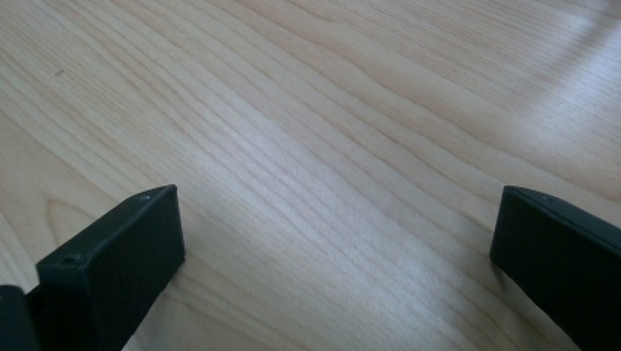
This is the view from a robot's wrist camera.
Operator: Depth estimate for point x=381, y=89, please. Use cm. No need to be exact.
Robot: approximately 12 cm
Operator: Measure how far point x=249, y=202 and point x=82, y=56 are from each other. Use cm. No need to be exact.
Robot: approximately 10 cm
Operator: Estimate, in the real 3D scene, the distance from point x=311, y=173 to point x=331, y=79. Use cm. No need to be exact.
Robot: approximately 4 cm
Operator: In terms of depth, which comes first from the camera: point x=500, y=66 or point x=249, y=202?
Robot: point x=249, y=202
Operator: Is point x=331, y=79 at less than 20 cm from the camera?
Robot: yes
